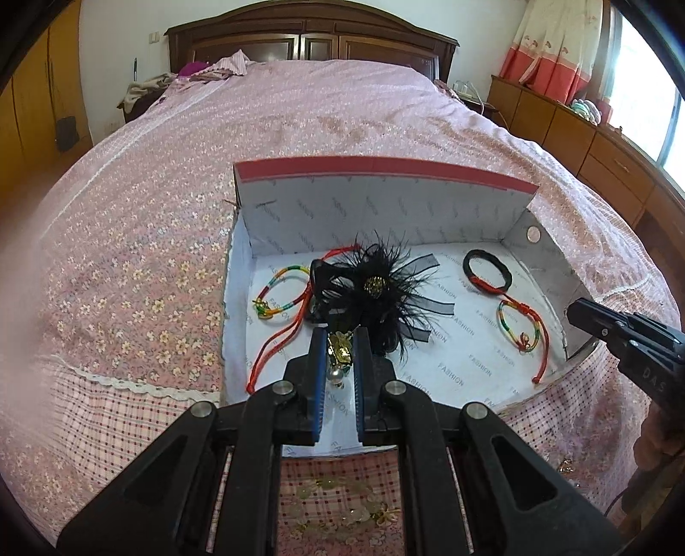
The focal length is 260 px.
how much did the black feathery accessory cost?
Can't tell the price from a photo.
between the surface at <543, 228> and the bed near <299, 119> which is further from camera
the bed near <299, 119>
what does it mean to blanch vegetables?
Boil them briefly, then cool them in ice water.
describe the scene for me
An open shallow box sits on a bed with a pink floral cover, holding a black feathery accessory and some colorful cord bracelets. Black gripper jaws reach in from the bottom, around a small gold-colored piece. Behind are a dark wooden headboard, and to the right wooden cabinets by a bright window.
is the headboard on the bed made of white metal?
No, it looks like dark brown wood.
